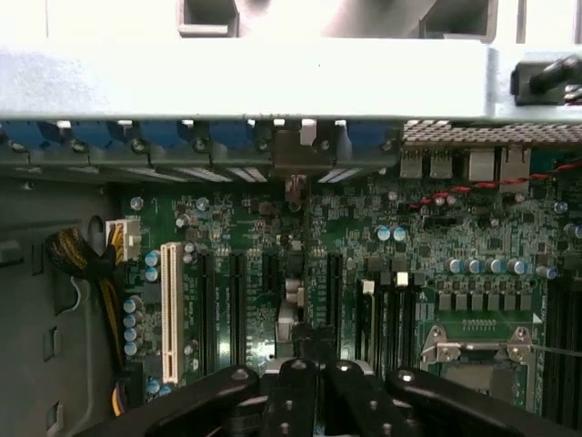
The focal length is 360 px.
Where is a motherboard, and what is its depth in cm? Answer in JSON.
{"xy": [421, 279], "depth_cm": 21.4}
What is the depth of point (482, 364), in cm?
23.1
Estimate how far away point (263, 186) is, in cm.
22.7
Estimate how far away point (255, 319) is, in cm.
23.1
